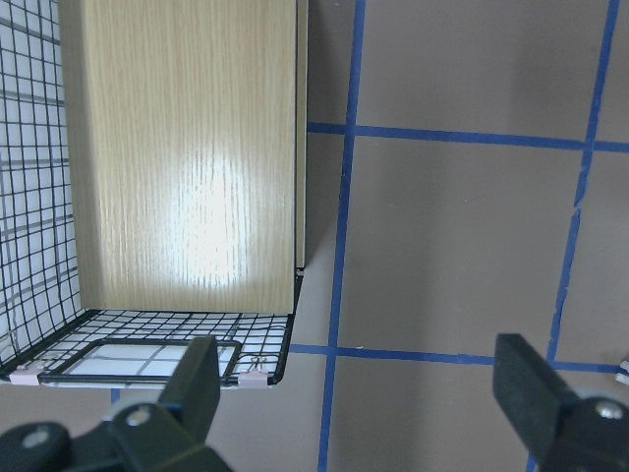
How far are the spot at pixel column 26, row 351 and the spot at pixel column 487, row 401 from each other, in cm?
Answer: approximately 45.2 cm
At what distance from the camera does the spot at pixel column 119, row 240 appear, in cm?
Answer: approximately 42.0 cm
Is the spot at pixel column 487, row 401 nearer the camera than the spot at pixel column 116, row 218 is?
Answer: no
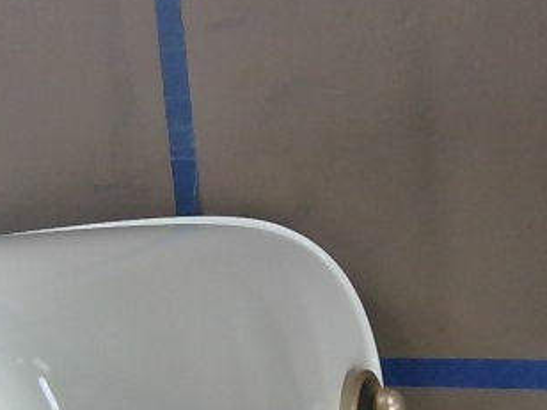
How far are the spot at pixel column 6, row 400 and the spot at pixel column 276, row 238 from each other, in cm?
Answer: approximately 13.3 cm
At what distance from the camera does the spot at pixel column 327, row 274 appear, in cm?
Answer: approximately 25.6 cm
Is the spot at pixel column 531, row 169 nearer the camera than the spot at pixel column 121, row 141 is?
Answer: yes
